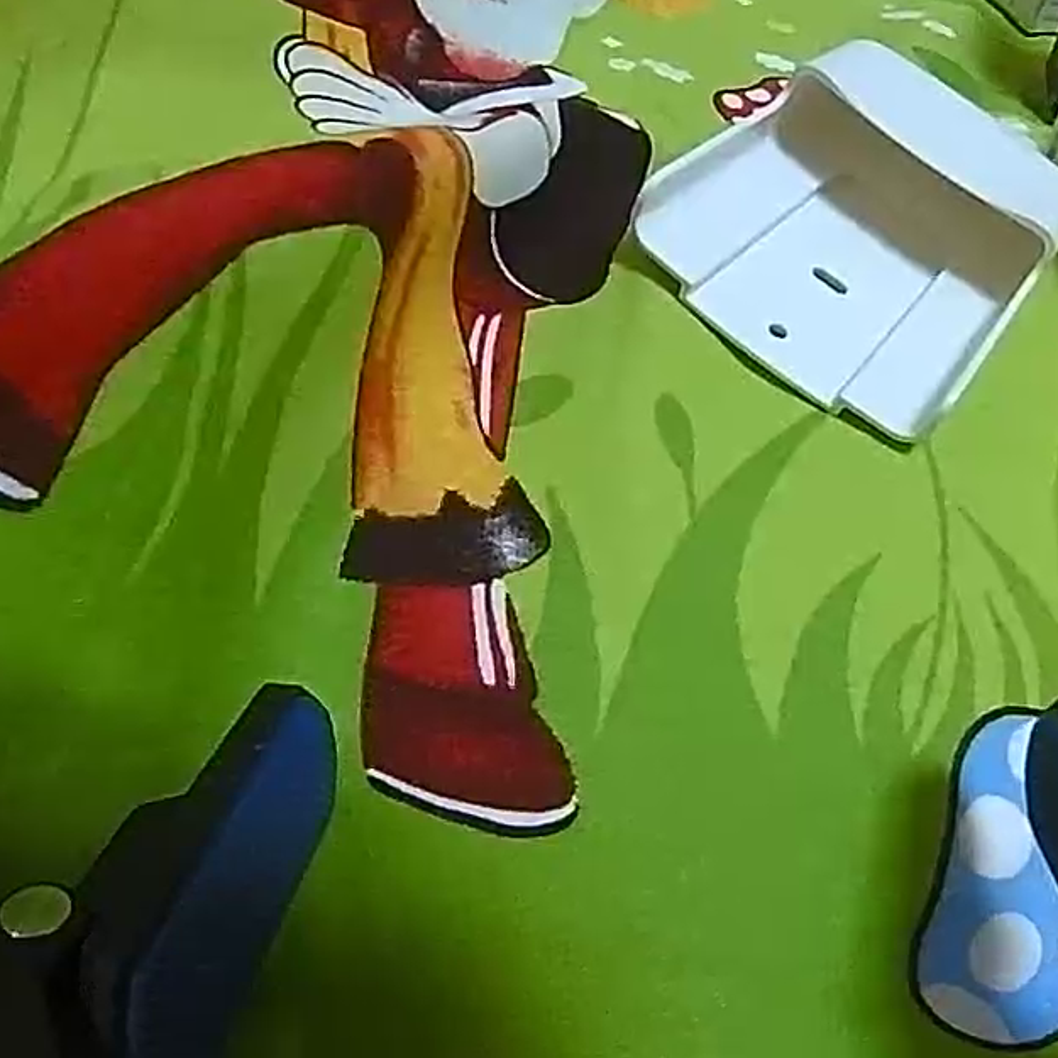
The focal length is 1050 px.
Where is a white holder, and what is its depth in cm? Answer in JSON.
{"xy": [867, 231], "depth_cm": 20.1}
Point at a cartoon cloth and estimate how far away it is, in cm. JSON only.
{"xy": [87, 298], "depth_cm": 9.8}
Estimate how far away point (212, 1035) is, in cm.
7.1
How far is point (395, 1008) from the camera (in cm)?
9.8
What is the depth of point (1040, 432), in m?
0.181
